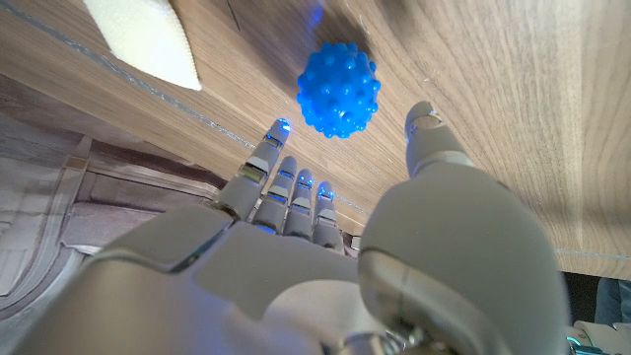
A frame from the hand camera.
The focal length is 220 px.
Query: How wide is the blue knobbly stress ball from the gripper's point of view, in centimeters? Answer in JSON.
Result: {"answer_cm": 5.1}
